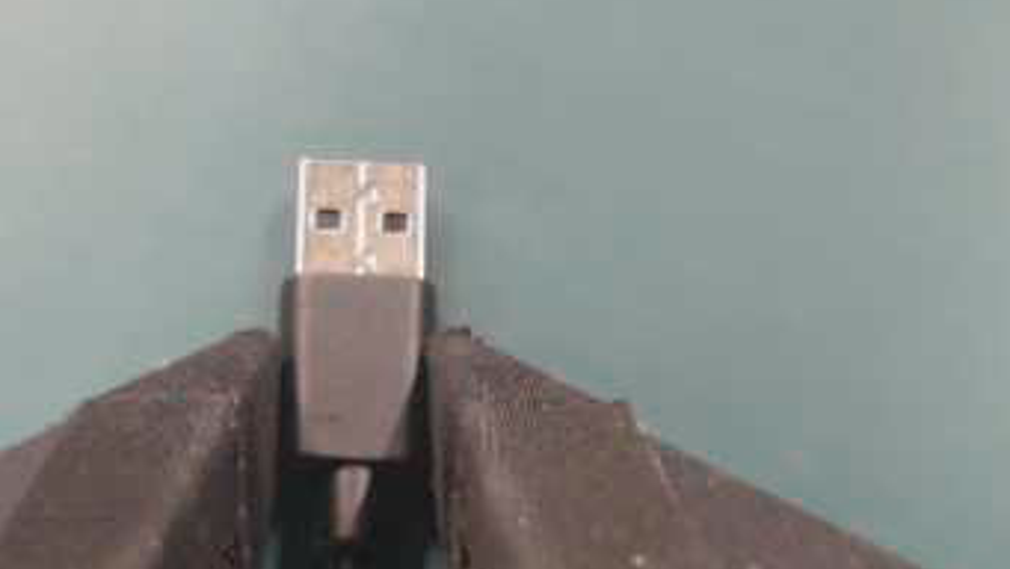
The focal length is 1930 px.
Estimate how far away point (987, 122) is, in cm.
16.6
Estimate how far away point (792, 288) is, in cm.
15.8
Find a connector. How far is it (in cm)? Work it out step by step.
Location: (359, 297)
Endpoints: (358, 161), (358, 534)
Apparent size = 534 − 161 = 373 px
Physical size ≈ 3.0 cm
Distance from the camera = focal length × physical size / apparent size = 1930 × 3.0 / 373 = 15.5 cm
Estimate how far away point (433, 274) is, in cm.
15.8
